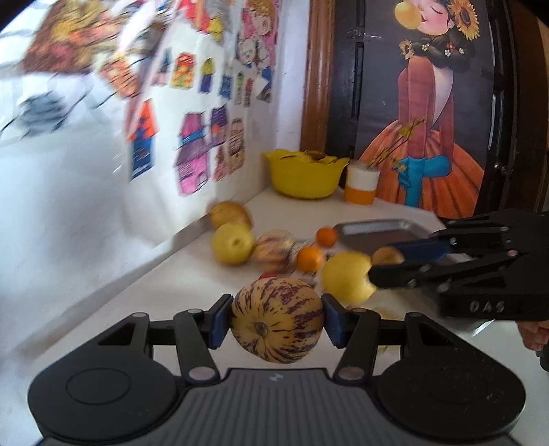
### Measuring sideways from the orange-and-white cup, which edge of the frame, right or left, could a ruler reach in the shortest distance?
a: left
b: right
b

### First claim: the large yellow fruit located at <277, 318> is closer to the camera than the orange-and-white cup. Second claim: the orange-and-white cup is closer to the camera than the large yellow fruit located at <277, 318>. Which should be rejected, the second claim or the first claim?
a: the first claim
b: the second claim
b

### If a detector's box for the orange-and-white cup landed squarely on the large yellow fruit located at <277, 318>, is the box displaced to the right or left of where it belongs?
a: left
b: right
a

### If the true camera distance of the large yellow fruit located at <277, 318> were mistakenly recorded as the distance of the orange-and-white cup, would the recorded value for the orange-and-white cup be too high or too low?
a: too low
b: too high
a

